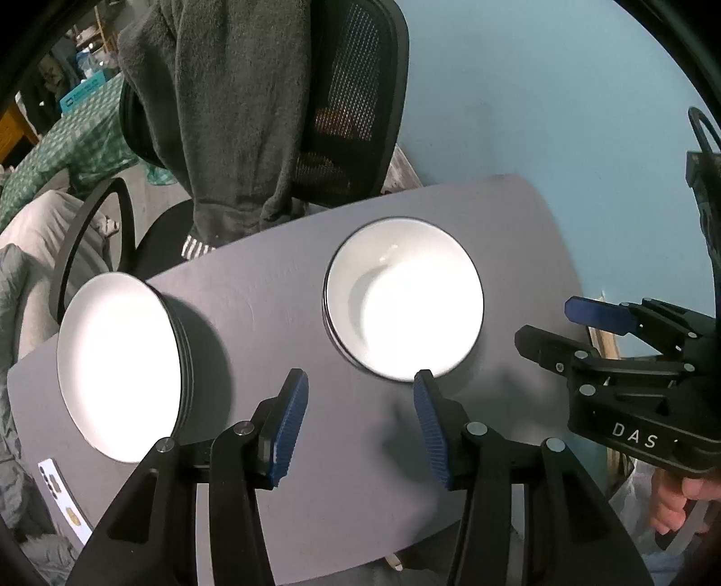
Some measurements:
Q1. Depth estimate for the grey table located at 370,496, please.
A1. Approximately 21.8 cm.

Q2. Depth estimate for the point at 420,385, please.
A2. Approximately 10.3 cm.

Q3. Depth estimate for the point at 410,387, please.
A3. Approximately 24.7 cm.

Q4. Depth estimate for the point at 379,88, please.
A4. Approximately 21.1 cm.

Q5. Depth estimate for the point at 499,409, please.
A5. Approximately 25.4 cm.

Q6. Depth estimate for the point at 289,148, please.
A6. Approximately 30.7 cm.

